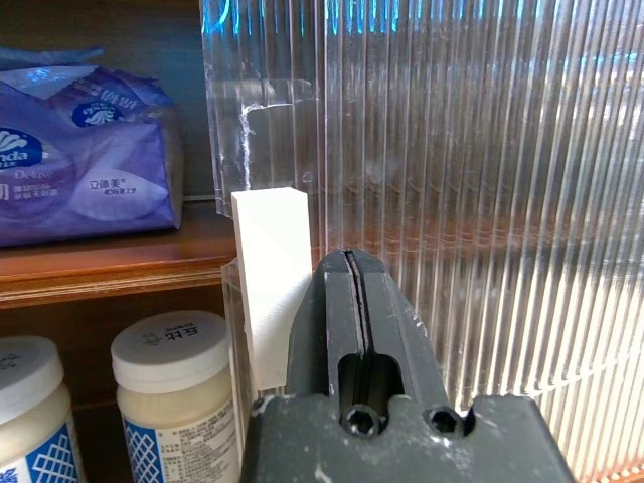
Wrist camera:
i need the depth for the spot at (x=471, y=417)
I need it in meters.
In camera coordinates, the spot at (x=471, y=417) has a depth of 0.061 m.

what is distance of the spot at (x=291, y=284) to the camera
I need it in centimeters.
In this image, the depth of the spot at (x=291, y=284) is roughly 9.9 cm.

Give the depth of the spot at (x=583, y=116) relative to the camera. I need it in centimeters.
Looking through the camera, the spot at (x=583, y=116) is about 17.2 cm away.

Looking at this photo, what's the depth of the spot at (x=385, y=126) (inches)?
From where the picture was taken, the spot at (x=385, y=126) is about 5.9 in away.

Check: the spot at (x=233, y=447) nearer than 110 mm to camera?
no

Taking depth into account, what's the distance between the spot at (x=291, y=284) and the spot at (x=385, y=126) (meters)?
The actual distance between the spot at (x=291, y=284) and the spot at (x=385, y=126) is close to 0.080 m.

